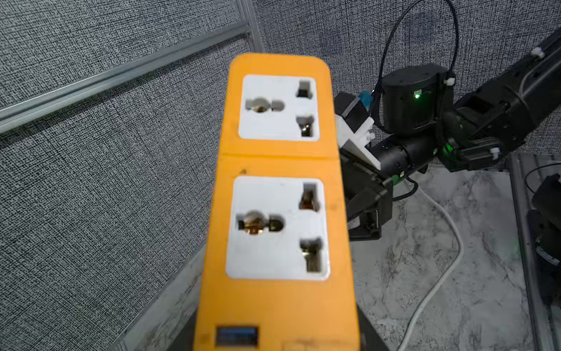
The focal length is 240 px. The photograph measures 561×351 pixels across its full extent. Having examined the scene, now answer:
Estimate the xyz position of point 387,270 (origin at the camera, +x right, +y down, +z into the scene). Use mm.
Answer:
(218, 181, 496)

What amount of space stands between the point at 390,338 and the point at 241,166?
45.5 cm

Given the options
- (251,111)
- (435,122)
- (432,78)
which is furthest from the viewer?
(435,122)

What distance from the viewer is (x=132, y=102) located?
0.56 meters

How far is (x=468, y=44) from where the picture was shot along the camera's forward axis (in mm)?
579

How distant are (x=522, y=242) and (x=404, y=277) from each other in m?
0.23

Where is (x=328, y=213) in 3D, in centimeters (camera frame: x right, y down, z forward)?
(1.6, 1.2, 7.8)

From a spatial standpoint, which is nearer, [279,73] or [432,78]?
[279,73]

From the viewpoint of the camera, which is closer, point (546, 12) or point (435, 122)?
point (435, 122)

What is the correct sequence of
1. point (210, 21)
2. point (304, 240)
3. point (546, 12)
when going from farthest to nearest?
point (210, 21), point (546, 12), point (304, 240)

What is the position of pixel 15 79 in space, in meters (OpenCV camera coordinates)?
(-0.464, -0.157, 0.396)

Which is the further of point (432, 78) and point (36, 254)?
point (36, 254)

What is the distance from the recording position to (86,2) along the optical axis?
1.512 feet

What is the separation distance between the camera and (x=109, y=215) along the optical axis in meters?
0.56

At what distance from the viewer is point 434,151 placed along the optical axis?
30.9cm

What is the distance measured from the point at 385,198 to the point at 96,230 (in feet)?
2.03

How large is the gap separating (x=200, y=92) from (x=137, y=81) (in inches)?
6.96

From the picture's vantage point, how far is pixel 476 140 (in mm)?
283

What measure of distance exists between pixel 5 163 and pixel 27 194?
0.06 meters

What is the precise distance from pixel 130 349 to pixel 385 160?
603 mm

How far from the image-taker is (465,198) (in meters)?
0.59

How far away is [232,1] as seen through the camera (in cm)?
74.7

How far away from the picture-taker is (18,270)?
17.06 inches
